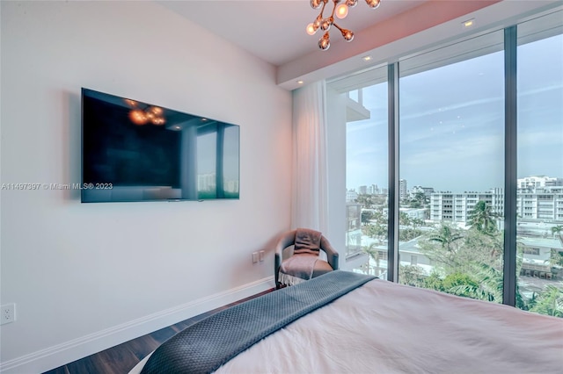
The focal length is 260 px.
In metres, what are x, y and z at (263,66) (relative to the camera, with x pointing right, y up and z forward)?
(-0.23, 1.52, 3.23)

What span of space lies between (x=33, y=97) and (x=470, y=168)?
3624mm

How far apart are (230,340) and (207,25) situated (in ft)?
9.07

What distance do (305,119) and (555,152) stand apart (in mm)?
2416

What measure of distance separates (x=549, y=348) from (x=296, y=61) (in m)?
3.20

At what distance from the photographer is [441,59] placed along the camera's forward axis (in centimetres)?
271

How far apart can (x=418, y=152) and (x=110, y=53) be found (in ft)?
9.96

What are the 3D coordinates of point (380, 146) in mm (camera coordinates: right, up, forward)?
(1192, 493, 3090)

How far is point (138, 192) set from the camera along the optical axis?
6.76 feet

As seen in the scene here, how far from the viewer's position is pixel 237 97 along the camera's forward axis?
9.65 feet

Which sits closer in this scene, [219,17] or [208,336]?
[208,336]

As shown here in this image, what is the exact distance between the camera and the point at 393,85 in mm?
2932

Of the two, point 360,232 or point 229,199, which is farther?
point 360,232

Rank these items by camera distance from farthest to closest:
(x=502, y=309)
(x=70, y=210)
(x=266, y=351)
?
1. (x=70, y=210)
2. (x=502, y=309)
3. (x=266, y=351)

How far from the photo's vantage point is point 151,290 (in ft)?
7.34

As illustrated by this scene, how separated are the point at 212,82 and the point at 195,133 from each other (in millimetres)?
644

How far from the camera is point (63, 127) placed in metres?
1.81

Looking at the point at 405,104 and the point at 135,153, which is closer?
the point at 135,153

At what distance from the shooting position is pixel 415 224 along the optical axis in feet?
9.31

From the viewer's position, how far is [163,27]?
7.61ft

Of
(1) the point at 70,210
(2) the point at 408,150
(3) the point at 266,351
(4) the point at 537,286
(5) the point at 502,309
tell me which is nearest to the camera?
(3) the point at 266,351

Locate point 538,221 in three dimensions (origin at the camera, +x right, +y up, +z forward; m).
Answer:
(2.22, -0.30, 2.21)

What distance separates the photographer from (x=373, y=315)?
50.9 inches
